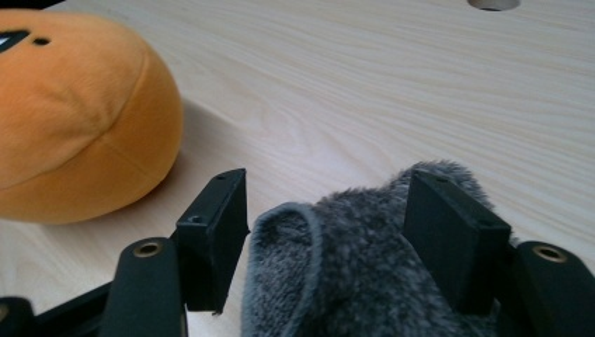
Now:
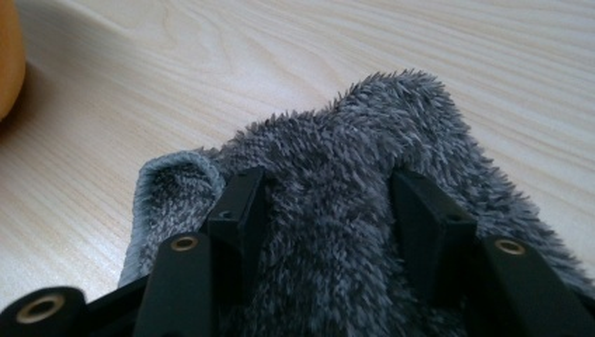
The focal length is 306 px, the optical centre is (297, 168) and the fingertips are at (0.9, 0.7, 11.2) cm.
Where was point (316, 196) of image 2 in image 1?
[377, 249]
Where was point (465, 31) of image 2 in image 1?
[494, 130]
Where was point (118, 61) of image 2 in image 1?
[231, 144]
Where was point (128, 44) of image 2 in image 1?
[237, 132]
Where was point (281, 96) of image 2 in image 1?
[348, 175]
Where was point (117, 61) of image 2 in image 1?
[230, 144]
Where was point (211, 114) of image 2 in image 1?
[296, 186]
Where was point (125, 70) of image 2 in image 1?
[236, 151]
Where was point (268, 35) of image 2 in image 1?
[338, 129]
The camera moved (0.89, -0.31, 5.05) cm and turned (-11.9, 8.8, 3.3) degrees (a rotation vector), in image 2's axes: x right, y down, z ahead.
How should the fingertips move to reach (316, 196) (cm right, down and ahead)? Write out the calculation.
Match in image 1: (377, 249)
Lens distortion: small, but there's too little parallax to triangulate reliably
Estimated depth ≈ 8.2 cm
Right of the camera = (x − centre x) × depth / focal length = (316 − 297) × 8.2 / 306 = 0.5 cm
Down from the camera = (y − centre y) × depth / focal length = (196 − 168) × 8.2 / 306 = 0.8 cm
Offset = (right, down, depth) − fingertips = (0.5, 0.8, 8.2) − (0.9, 0.7, 11.2) = (-0.4, 0.1, -3.0) cm
If I closed now, would that point be between the fingertips? maybe
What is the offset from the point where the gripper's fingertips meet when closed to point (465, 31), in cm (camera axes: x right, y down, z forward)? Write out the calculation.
Match in image 1: (494, 130)
Lens distortion: small
Corrected for the turn = (494, 130) rotated by (11.9, -8.8, -3.3) degrees = (437, 59)
Parallax in x = 437 − 465 = -28 px
Pixels from centre = 437 − 297 = 140 px
Depth = (focal length × move right − pixels from centre × move ahead) / parallax = (306 × 0.89 − 140 × 5.05) / (-28) = (272.34 − 707) / (-28) = -434.66 / (-28) = 15.5 cm
Right of the camera = (x − centre x) × depth / focal length = (465 − 297) × 15.5 / 306 = 8.5 cm
Down from the camera = (y − centre y) × depth / focal length = (31 − 168) × 15.5 / 306 = -6.9 cm
Offset = (right, down, depth) − fingertips = (8.5, -6.9, 15.5) − (0.9, 0.7, 11.2) = (7.6, -7.6, 4.3) cm
If I closed now, would that point be between the fingertips? no
